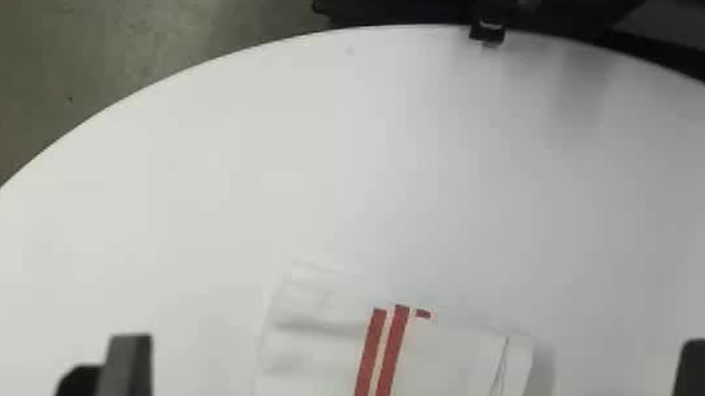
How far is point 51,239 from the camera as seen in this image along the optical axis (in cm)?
69.8

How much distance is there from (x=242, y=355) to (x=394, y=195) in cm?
16.1

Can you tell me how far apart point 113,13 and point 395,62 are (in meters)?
1.00

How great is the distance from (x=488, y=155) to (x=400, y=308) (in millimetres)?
124

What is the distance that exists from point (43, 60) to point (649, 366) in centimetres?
120.2

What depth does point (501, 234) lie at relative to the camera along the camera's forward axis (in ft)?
2.26

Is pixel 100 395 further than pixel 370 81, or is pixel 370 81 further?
pixel 370 81

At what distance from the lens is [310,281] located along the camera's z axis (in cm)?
68.2

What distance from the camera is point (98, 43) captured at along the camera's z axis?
5.151 feet

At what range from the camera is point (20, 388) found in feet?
2.30

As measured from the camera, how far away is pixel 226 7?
61.32 inches

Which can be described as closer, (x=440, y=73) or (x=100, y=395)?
(x=100, y=395)

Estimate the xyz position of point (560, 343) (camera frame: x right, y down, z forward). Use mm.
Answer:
(144, 103, 686)

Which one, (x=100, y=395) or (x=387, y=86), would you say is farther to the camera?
(x=387, y=86)

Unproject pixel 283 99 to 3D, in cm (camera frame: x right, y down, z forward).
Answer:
(-5.1, -7.1, 69.2)

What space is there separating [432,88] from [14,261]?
335 mm

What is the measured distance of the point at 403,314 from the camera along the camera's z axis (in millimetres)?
672

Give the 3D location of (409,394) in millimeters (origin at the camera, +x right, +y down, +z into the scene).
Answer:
(39, 137, 667)

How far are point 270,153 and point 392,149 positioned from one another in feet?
0.29

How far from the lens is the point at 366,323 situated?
2.216 feet

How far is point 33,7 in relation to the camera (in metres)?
1.57
